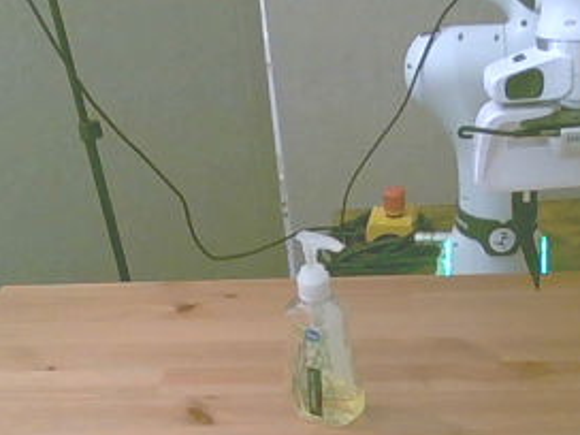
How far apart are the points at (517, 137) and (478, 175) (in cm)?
4.4
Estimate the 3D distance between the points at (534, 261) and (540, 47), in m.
0.18
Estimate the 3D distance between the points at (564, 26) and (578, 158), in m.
0.11
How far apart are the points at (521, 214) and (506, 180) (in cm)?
3.7
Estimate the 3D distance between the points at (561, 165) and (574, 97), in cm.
6.5
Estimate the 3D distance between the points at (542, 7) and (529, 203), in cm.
16.0
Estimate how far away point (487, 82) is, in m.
0.69
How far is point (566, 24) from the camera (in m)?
0.65
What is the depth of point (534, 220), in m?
0.74
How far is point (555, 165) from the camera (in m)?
0.71
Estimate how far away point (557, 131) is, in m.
0.70
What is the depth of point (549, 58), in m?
0.66
